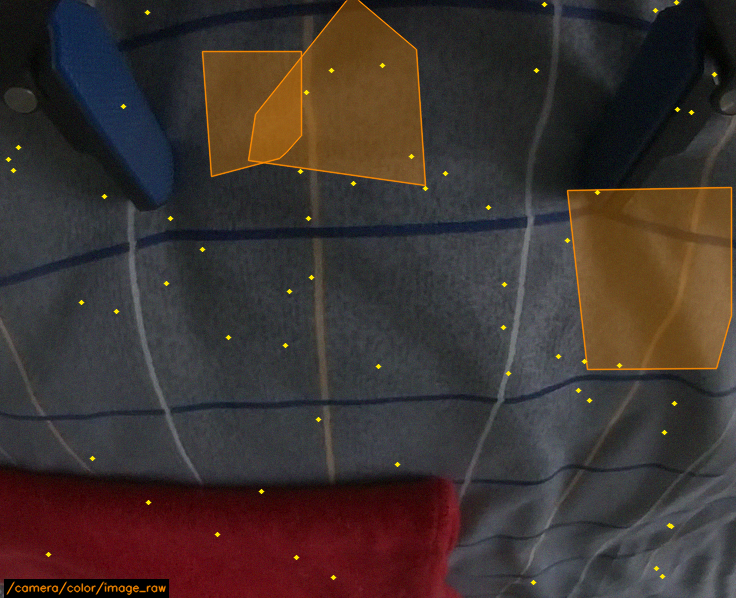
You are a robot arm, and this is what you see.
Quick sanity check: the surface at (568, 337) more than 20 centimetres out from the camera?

No

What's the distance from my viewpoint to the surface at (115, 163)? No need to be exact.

8 centimetres

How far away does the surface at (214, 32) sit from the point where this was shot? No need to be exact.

8 centimetres

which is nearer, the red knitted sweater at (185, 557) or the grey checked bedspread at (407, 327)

The grey checked bedspread

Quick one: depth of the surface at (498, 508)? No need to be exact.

17 centimetres

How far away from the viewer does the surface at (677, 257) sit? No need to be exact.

10 centimetres

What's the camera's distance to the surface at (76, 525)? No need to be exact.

15 centimetres

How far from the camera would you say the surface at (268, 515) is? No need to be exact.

15 centimetres

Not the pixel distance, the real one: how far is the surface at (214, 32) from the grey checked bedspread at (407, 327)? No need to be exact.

8 centimetres

